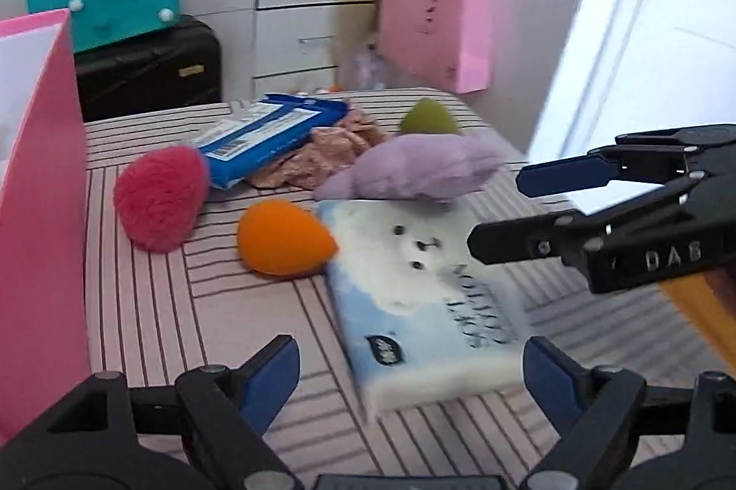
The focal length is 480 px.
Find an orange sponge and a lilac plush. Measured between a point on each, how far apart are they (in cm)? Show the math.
Orange sponge: pixel (283, 238), depth ≈ 23.6 cm
Lilac plush: pixel (412, 170), depth ≈ 27.3 cm
Difference in the image plane ≈ 7.5 cm
Depth difference = 27.3 − 23.6 = 3.7 cm
Total distance = √(difference in the image plane² + depth difference²) = √(7.5² + 3.7²) = 8.4 cm
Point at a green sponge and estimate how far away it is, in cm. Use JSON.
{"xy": [428, 117], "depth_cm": 36.3}
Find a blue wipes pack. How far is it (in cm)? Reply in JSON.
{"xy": [270, 132], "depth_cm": 30.4}
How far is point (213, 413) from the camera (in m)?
0.079
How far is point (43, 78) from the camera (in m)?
0.161
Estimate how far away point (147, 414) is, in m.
0.082
